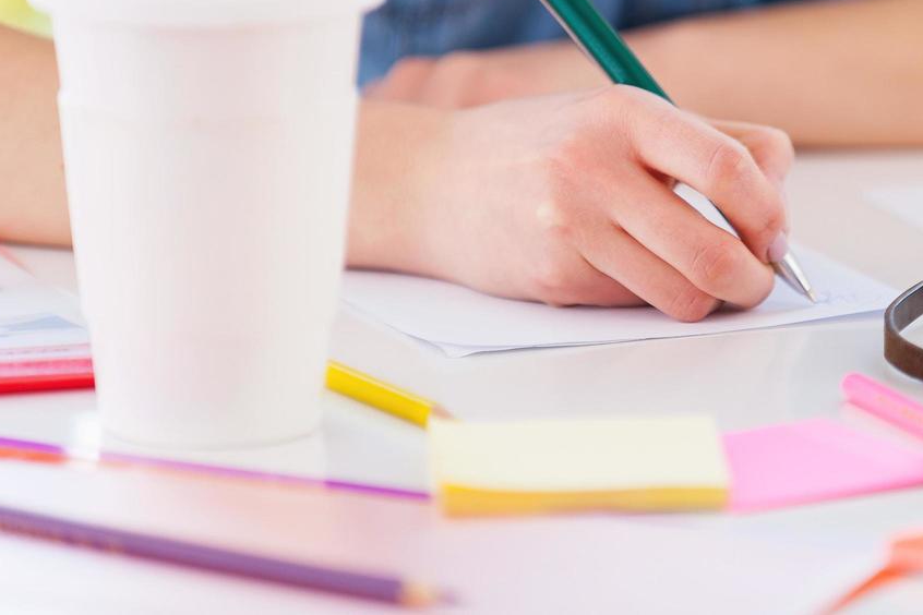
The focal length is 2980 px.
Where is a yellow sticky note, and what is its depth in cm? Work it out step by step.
Position in the image: (576, 466)
Edges: (432, 466), (728, 462)
Span in the image = sqrt((728 - 432)^2 + (466 - 462)^2) = 296 px
True span ≈ 7.4 cm
Depth = focal length * true span / span in the image = 2980 * 7.4 / 296 = 74.5 cm
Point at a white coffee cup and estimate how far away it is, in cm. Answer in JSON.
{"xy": [206, 151], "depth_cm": 73.4}
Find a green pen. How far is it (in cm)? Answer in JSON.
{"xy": [597, 40], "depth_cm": 94.2}
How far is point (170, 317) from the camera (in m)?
0.75
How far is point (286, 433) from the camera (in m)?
0.77
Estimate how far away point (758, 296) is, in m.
0.89
